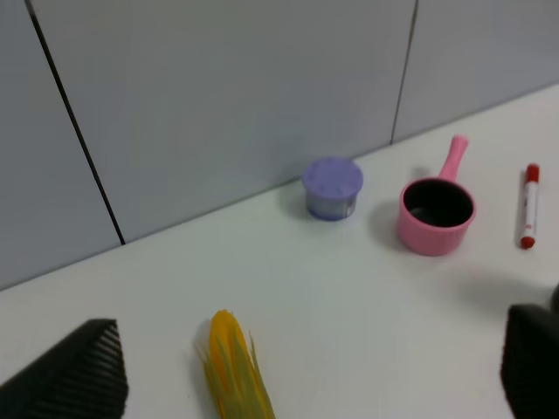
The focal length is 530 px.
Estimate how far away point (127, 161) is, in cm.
56.4
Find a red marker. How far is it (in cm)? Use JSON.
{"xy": [533, 172], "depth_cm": 72.1}
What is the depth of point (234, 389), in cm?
48.0
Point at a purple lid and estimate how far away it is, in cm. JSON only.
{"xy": [333, 178], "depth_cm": 65.3}
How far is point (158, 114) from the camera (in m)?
0.543
